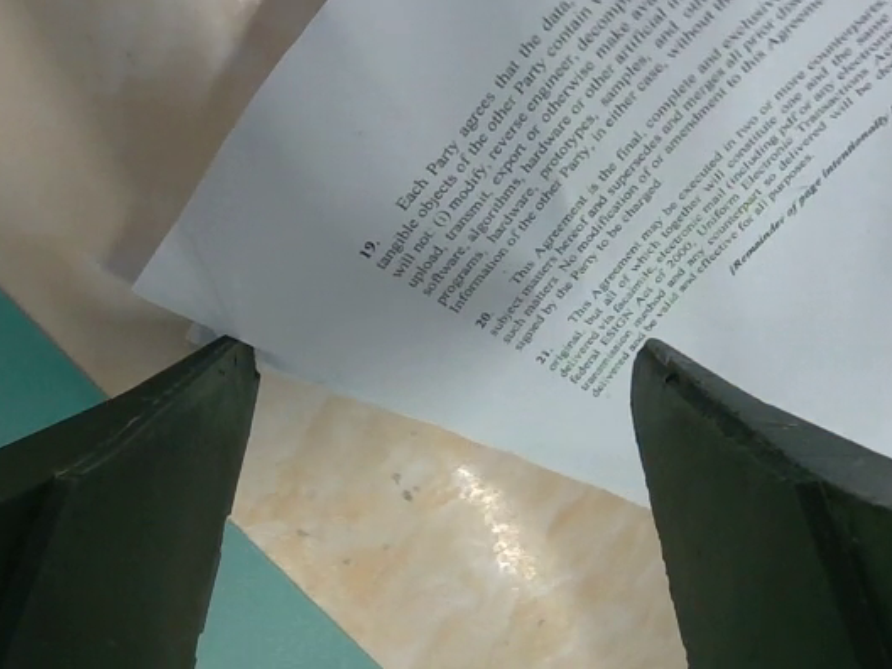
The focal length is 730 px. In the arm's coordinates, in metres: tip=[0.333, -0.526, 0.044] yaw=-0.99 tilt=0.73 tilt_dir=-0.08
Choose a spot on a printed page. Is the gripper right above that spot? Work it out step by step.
Printed page: at (659, 103)
Spot straight below the gripper: (397, 328)
Gap right in the image ≈ 0.060 m
Gap up in the image ≈ 0.048 m
Image right, in the arm's axes = (cos(yaw), sin(yaw)) = (cos(-0.99), sin(-0.99)) = (0.549, -0.836)
Image up, in the arm's axes = (-sin(yaw), cos(yaw)) = (0.836, 0.549)
Move = gap right * image right + gap up * image up = 0.060 * (0.549, -0.836) + 0.048 * (0.836, 0.549) = (0.073, -0.024) m
Target = tip + move = (0.333, -0.526) + (0.073, -0.024) = (0.406, -0.550) m
Length of the move = sqrt(0.073^2 + (-0.024)^2) = 0.077 m
Lined up (within 0.02 m)? 0.077 >= 0.02, so no
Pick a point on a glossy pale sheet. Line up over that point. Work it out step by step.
Glossy pale sheet: at (4, 2)
Spot straight below the gripper: (397, 328)
Gap right in the image ≈ -0.068 m
Gap up in the image ≈ 0.068 m
Image right, in the arm's axes = (cos(yaw), sin(yaw)) = (cos(-0.99), sin(-0.99)) = (0.549, -0.836)
Image up, in the arm's axes = (-sin(yaw), cos(yaw)) = (0.836, 0.549)
Move = gap right * image right + gap up * image up = -0.068 * (0.549, -0.836) + 0.068 * (0.836, 0.549) = (0.020, 0.094) m
Target = tip + move = (0.333, -0.526) + (0.020, 0.094) = (0.353, -0.432) m
Length of the move = sqrt(0.020^2 + 0.094^2) = 0.096 m
Lined up before moving (within 0.02 m)? 0.096 >= 0.02, so no
